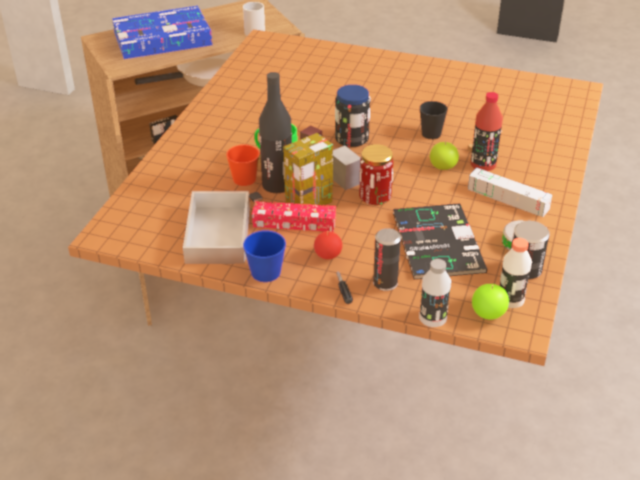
**Estimate the distance between the camera and the tray at (216, 228). I need it in feet. Tell me briefly.**
Looks like 7.1 feet.

**How far does the bottle at (435, 295) lie from the point of view of this shot? I need it in feet. Tell me briefly.**
The bottle at (435, 295) sits about 6.1 feet away.

**I need the actual distance from the bottle at (435, 295) to the point at (300, 113), not the on-screen one. I need it in feet. Tell me briefly.**
It's about 2.9 feet.

**the book at (438, 239) further than 3.2 feet from cam
Write 1 for yes and 0 for no.**
1

**Need depth of the point at (35, 221) from the camera. I need it in feet. Tell me briefly.**
Estimated at 11.7 feet.

